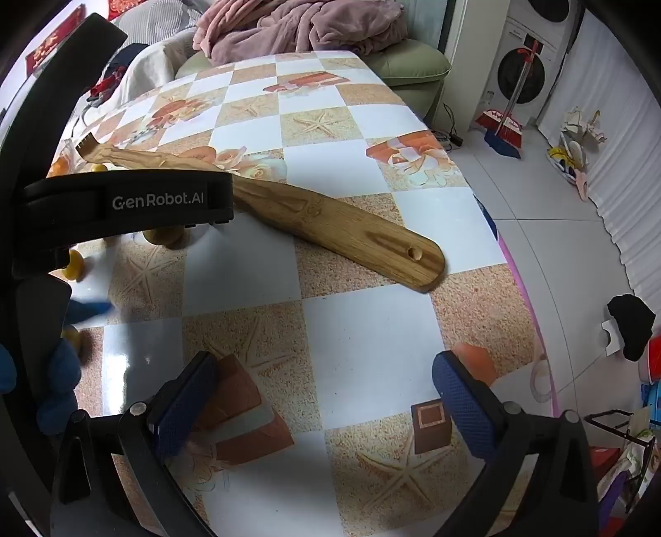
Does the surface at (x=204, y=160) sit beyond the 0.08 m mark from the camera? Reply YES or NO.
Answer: YES
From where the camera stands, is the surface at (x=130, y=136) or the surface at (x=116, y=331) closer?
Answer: The surface at (x=116, y=331)
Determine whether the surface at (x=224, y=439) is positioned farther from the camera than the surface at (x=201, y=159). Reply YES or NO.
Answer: NO
